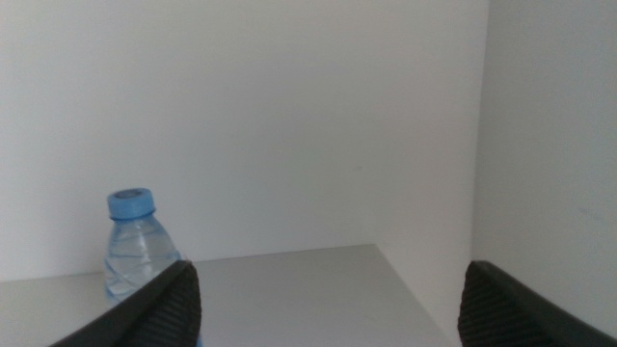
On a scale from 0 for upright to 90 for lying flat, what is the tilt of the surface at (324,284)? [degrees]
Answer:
90
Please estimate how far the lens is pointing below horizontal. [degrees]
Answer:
16
